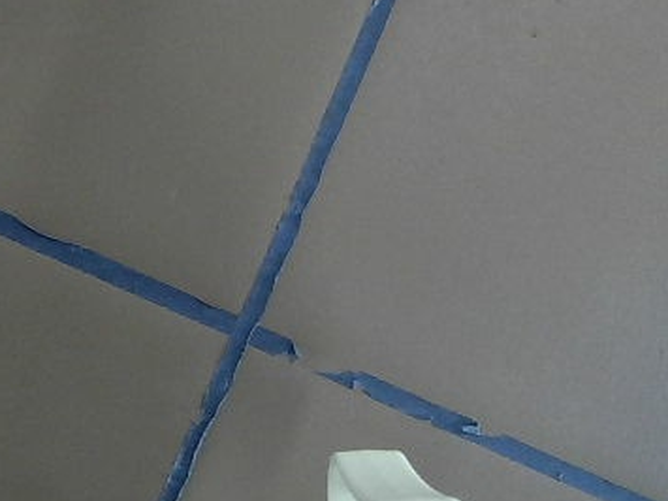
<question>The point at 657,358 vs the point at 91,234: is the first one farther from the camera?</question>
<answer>Yes.</answer>
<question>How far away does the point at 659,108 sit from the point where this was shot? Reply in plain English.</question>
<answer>45.5cm.</answer>
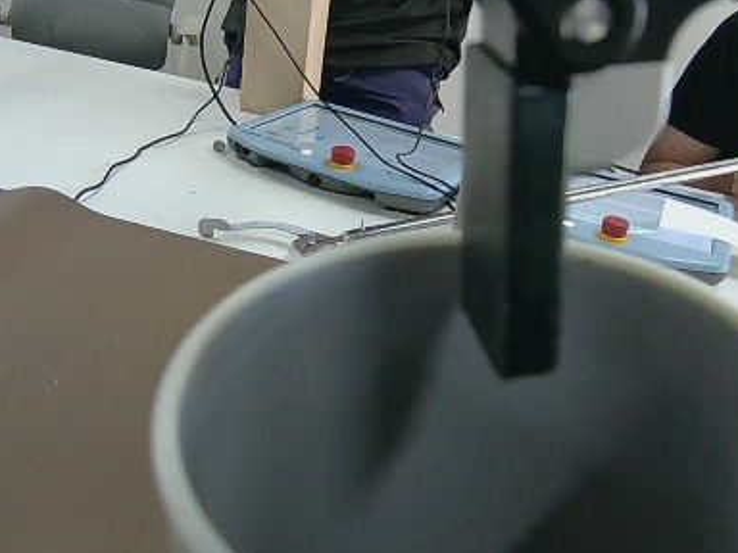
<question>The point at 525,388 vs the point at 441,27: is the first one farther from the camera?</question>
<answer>No.</answer>
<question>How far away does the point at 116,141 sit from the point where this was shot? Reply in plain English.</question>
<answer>111.9cm.</answer>
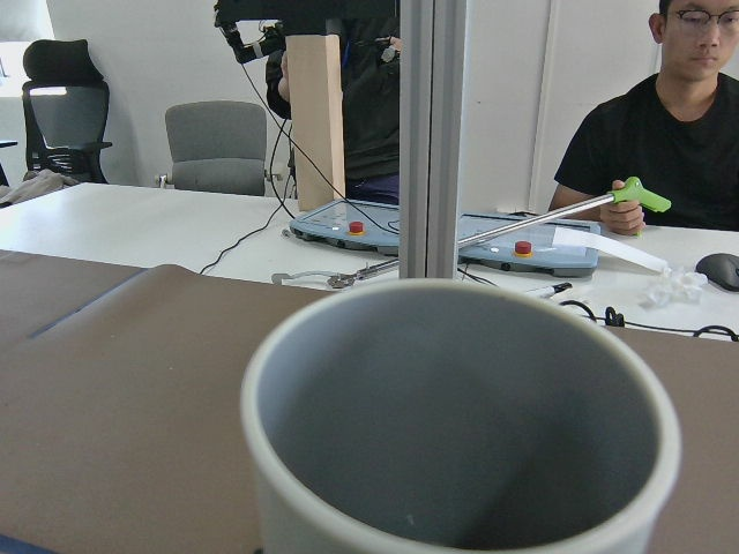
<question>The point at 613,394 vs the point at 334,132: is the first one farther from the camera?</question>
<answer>No.</answer>
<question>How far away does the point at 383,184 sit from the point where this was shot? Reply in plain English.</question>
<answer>150.6cm.</answer>
